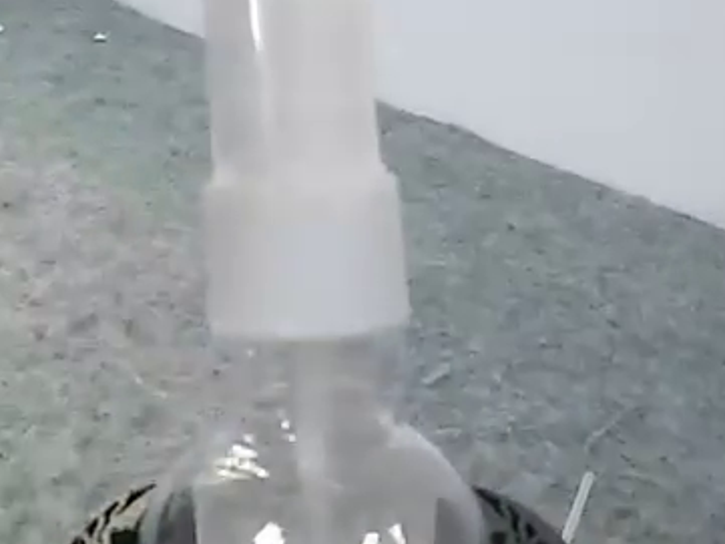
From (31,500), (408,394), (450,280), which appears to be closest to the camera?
(31,500)

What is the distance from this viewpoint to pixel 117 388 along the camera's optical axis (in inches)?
13.01

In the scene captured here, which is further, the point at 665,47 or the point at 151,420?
the point at 665,47

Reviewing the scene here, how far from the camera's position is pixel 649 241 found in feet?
1.429

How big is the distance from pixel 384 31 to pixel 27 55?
0.759ft

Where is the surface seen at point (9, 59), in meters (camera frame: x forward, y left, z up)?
(0.581, 0.223, 0.134)

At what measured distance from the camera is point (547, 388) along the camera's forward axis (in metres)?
0.343

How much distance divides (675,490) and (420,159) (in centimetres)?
24.3

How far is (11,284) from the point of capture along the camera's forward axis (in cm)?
38.2

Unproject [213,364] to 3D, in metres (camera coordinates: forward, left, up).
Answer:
(0.345, 0.057, -0.035)

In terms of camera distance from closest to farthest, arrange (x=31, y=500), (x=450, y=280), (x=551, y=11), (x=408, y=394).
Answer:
(x=31, y=500) < (x=408, y=394) < (x=450, y=280) < (x=551, y=11)

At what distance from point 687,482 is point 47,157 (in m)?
0.349

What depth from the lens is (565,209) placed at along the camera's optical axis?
17.92 inches

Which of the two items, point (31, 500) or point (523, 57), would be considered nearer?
point (31, 500)

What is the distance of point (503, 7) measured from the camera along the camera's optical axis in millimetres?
481

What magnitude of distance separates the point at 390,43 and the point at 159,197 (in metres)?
0.176

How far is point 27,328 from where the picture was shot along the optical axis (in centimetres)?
35.7

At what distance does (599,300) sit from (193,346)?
17.4 cm

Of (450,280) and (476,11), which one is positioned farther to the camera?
(476,11)

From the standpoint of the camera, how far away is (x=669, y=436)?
1.067 ft

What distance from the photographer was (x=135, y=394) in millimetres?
328

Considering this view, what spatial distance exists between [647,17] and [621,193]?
0.087 metres

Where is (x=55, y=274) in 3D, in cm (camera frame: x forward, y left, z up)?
(38.9, 13.2, -0.1)
